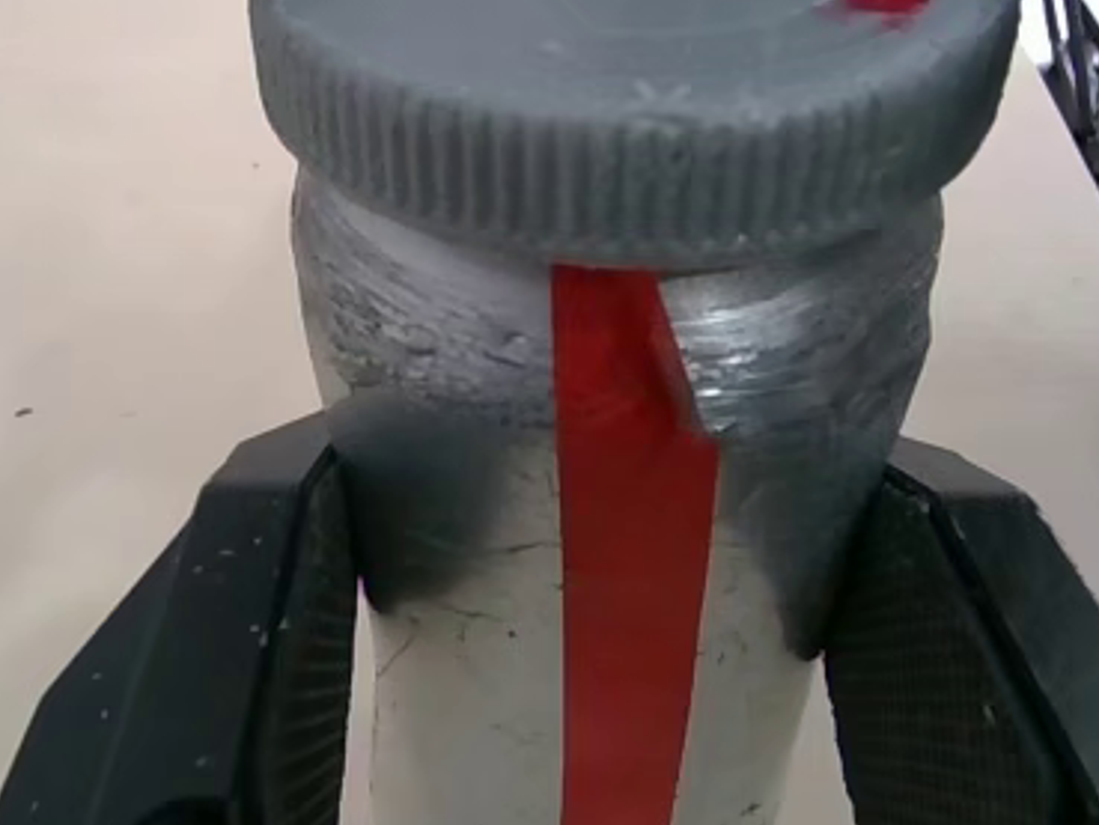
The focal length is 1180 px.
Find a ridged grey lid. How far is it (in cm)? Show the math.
Position in the image: (582, 43)
Opposite edges: (254, 43), (1011, 43)
Apparent size = 1011 − 254 = 757 px
Actual size ≈ 4.3 cm
Depth = focal length × actual size / apparent size = 1180 × 4.3 / 757 = 6.7 cm
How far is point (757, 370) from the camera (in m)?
0.066
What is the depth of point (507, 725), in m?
0.085
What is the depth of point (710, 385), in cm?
6.6
